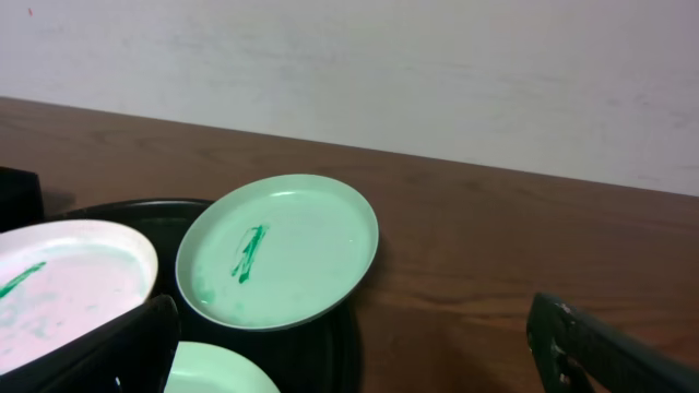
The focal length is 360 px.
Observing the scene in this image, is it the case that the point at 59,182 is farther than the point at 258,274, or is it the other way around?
the point at 59,182

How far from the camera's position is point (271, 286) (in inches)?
12.36

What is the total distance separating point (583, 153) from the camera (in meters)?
0.553

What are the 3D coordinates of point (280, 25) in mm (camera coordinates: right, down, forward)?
(-100, -256, 534)

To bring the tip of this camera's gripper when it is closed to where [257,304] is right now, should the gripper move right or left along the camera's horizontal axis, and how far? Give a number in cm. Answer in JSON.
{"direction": "left", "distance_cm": 7.5}

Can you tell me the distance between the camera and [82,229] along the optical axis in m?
0.344

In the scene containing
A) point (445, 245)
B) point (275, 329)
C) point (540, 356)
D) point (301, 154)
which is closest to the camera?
point (540, 356)

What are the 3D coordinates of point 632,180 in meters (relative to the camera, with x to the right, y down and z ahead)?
(0.458, -0.023, 0.561)

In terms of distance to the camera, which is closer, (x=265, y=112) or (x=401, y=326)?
(x=401, y=326)

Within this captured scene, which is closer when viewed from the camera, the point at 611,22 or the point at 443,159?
the point at 611,22

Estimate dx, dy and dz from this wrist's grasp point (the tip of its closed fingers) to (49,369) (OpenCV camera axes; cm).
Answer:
(-4.9, -0.6, -3.6)

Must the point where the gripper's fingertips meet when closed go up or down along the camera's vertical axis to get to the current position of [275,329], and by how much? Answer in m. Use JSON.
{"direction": "down", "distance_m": 0.067}

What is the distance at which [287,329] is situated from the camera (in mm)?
286

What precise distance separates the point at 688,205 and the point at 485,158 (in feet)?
0.981

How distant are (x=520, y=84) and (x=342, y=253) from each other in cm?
38.5

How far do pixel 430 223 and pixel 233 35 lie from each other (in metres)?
0.417

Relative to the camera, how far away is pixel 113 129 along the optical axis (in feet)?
1.992

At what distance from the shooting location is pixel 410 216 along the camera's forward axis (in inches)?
17.63

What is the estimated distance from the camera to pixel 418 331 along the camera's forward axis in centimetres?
30.0

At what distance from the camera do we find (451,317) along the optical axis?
0.315 meters

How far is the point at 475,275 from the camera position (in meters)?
0.364

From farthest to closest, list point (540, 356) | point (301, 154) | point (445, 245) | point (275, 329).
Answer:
point (301, 154) > point (445, 245) > point (275, 329) > point (540, 356)

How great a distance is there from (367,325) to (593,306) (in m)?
0.224

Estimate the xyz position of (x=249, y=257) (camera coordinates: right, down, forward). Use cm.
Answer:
(-9.3, 6.0, 34.0)

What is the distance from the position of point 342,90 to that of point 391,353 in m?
0.414

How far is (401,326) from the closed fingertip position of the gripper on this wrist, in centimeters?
22.6

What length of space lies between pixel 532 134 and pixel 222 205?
1.545 feet
